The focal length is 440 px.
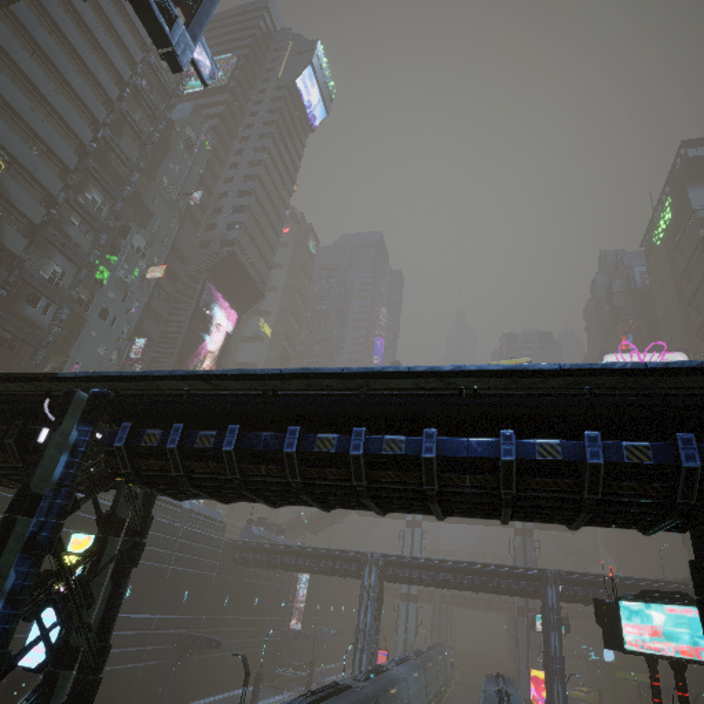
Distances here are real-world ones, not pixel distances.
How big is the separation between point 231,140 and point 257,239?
57.7 feet

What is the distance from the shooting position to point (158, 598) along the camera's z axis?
1187 inches

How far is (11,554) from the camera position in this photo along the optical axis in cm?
912

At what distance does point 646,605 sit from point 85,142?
47.3m

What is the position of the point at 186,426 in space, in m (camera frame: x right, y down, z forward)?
(-3.53, 1.65, 9.46)

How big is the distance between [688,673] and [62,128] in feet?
231

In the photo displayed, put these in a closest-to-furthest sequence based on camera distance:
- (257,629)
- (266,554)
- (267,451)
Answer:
(267,451) < (266,554) < (257,629)

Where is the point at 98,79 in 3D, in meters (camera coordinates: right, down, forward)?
(-21.46, -22.90, 40.24)

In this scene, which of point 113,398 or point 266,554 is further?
point 266,554

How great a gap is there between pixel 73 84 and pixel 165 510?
1355 inches

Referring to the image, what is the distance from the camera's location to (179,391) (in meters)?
10.3

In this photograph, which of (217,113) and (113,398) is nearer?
(113,398)

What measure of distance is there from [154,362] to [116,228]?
13.9m

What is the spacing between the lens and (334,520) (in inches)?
2576

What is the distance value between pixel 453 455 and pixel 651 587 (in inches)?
1252

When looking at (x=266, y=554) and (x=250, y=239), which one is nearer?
(x=266, y=554)

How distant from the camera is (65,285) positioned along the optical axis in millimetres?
39159

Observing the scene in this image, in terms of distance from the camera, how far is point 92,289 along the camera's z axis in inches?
1644

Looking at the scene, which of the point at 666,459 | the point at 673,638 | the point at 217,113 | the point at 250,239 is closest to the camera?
the point at 666,459

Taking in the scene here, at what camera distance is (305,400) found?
870cm

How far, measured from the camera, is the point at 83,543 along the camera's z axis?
11.8 m

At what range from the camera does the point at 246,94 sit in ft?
240

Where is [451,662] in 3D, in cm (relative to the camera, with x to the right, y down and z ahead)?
(1246, 3896, 5173)
